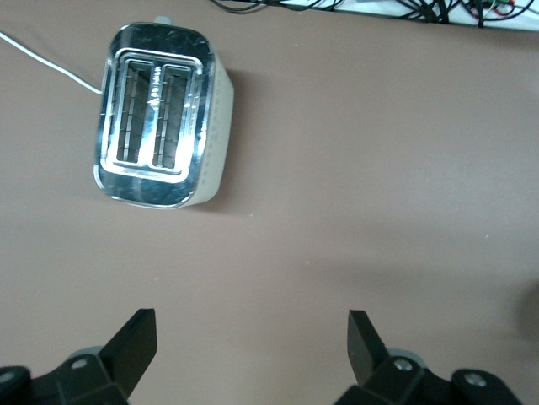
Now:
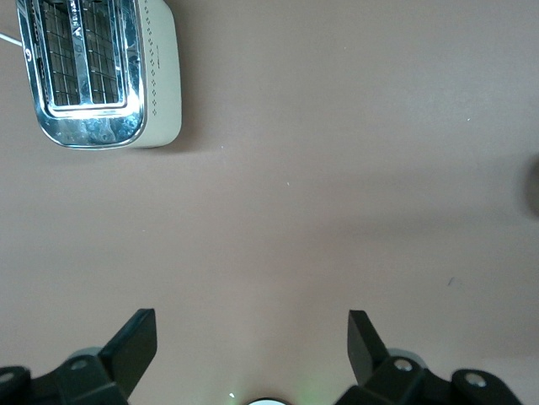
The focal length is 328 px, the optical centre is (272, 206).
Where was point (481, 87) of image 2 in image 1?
[501, 209]
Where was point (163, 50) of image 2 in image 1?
[222, 124]
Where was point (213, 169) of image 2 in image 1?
[238, 233]
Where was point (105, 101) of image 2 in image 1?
[161, 163]
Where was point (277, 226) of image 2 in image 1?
[288, 300]
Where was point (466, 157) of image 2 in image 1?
[478, 270]
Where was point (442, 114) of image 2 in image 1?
[462, 226]
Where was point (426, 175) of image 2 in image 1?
[439, 280]
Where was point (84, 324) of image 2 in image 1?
hidden
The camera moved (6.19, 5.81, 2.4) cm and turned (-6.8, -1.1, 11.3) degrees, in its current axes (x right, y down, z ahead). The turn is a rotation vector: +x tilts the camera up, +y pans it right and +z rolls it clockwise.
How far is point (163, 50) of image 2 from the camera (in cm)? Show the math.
Match in image 1: (222, 124)
Lens distortion: small
With the camera's turn undone = (222, 124) rotated by (6.8, 1.1, -11.3) degrees = (207, 93)
Shift in x = 207 - 163 = 44 px
Pixels from centre = 207 - 272 = -65 px
Depth = (focal length * move right - pixels from centre * move ahead) / shift = (328 * 6.19 - (-65) * 2.4) / 44 = (2030.32 - (-156)) / 44 = 2186.32 / 44 = 49.7 cm
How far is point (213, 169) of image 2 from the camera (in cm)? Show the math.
Match in image 1: (238, 233)
Lens distortion: small
With the camera's turn undone = (238, 233) rotated by (6.8, 1.1, -11.3) degrees = (247, 200)
Shift in x = 247 - 213 = 34 px
Pixels from centre = 247 - 272 = -25 px
Depth = (focal length * move right - pixels from centre * move ahead) / shift = (328 * 6.19 - (-25) * 2.4) / 34 = (2030.32 - (-60)) / 34 = 2090.32 / 34 = 61.5 cm
